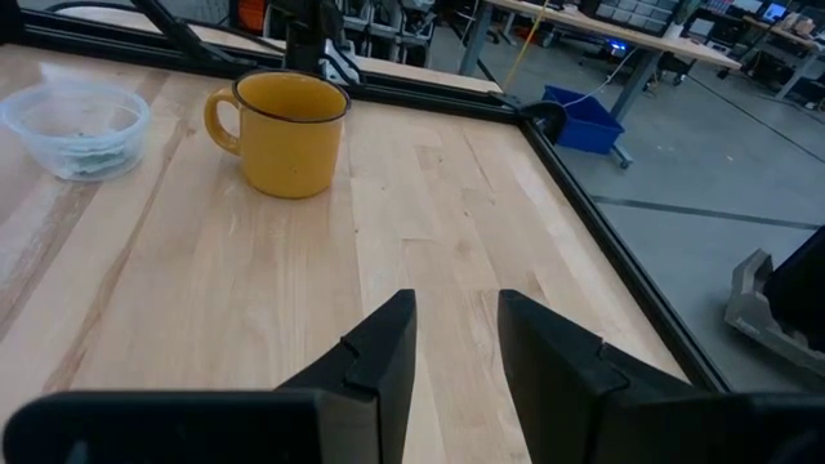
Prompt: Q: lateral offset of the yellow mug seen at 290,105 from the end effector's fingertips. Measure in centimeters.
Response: Left: 14.6 cm

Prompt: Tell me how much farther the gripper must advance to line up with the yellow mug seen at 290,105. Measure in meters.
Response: 0.377 m

